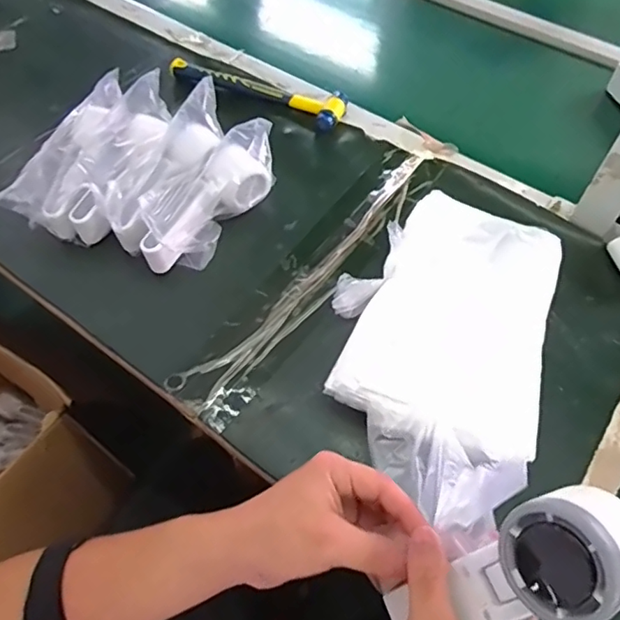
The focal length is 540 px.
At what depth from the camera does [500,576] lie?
0.303m

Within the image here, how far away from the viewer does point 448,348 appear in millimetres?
476

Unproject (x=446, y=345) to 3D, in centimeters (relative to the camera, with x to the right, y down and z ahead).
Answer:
(12.0, 3.2, 47.7)

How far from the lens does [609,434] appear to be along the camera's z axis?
1.558 feet

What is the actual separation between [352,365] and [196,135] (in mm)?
308

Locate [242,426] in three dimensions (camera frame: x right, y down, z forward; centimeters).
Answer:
(-5.9, 10.2, 47.3)

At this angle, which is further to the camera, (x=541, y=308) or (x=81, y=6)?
(x=81, y=6)

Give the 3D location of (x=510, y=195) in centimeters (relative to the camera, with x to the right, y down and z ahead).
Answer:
(22.7, -13.0, 61.3)

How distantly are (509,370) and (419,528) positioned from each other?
19.7cm

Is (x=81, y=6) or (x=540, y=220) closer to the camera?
(x=540, y=220)

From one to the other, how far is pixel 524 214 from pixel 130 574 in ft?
1.654

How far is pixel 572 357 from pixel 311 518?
31.4 cm

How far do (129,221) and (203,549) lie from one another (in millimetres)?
335

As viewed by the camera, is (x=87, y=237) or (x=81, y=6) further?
(x=81, y=6)

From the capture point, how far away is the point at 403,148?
663 millimetres

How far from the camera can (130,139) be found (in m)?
0.572

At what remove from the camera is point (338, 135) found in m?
0.693

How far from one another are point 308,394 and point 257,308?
0.356 feet

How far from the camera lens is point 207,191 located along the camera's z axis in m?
0.557

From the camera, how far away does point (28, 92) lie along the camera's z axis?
74.3cm

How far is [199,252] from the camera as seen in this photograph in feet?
1.829

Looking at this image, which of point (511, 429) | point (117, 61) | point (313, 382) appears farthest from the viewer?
point (117, 61)

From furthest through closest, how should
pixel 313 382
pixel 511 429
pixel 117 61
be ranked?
pixel 117 61, pixel 313 382, pixel 511 429
